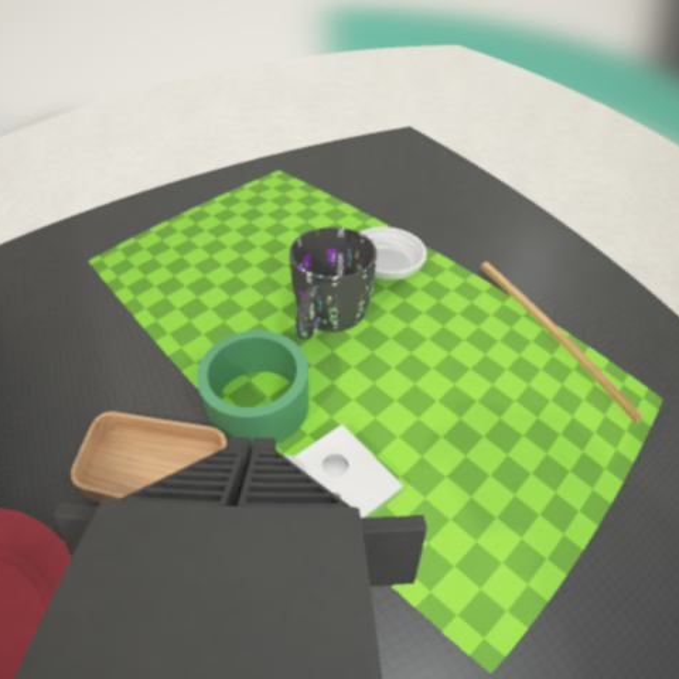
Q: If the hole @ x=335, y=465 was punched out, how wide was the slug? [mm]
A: 21 millimetres
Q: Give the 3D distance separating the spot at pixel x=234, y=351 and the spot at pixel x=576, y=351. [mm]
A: 354 millimetres
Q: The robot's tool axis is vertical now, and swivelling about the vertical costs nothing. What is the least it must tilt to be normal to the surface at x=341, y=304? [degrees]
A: 86°
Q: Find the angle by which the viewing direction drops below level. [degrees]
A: 47°
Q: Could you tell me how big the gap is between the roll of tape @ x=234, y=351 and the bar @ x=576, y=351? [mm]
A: 271 millimetres
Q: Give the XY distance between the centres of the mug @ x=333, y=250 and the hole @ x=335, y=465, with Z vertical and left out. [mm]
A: 198 millimetres
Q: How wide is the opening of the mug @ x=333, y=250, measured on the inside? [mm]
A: 81 millimetres
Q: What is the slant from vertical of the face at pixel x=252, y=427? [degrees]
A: 0°
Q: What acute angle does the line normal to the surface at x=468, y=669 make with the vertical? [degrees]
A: 0°
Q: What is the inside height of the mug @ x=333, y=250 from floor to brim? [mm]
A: 68 millimetres
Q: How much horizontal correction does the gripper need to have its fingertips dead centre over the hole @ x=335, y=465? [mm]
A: 101 millimetres
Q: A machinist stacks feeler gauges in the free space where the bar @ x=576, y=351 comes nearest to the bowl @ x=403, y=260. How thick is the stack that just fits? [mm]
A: 76 millimetres
